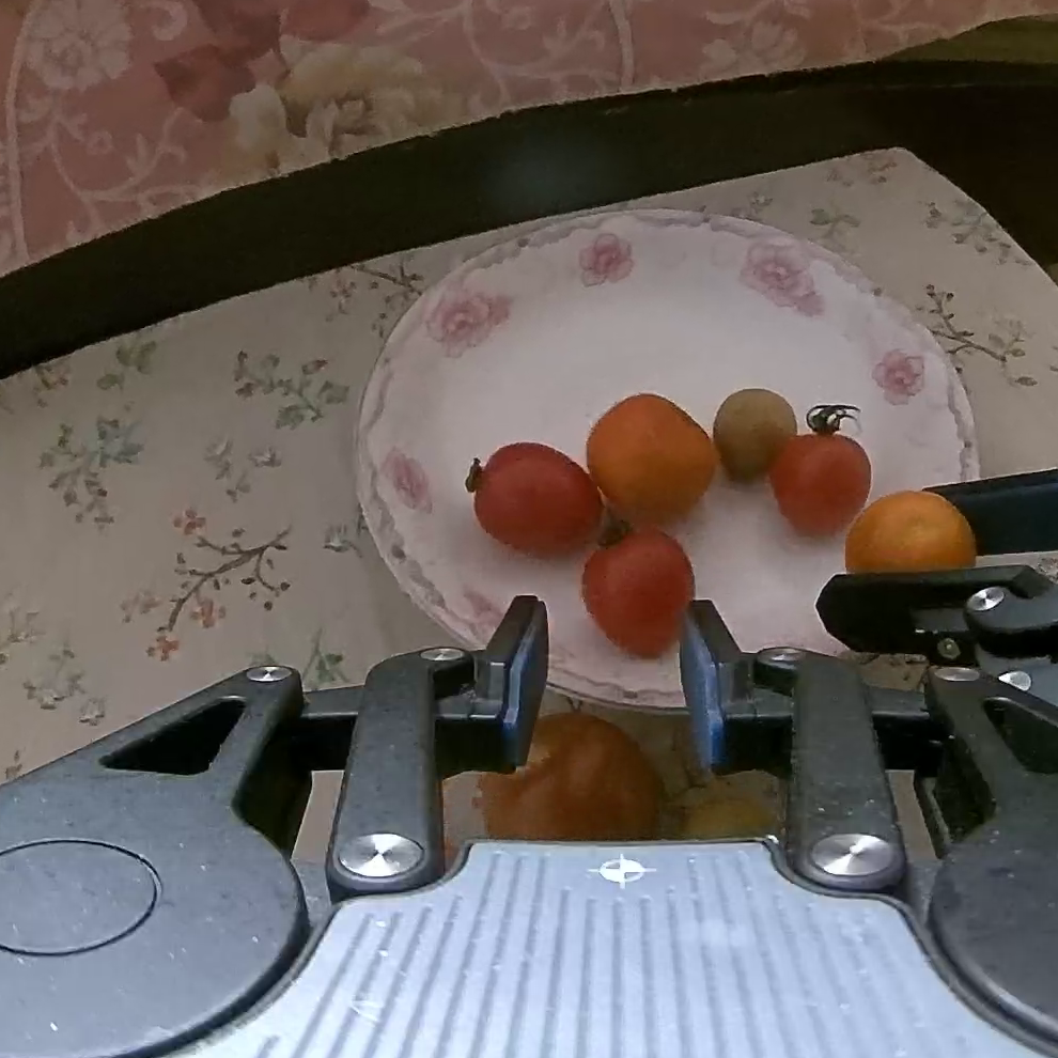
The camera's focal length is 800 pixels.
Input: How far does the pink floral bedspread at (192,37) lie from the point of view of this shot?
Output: roughly 229 millimetres
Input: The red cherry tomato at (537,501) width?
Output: roughly 33 millimetres
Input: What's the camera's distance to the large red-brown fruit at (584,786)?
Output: roughly 159 millimetres
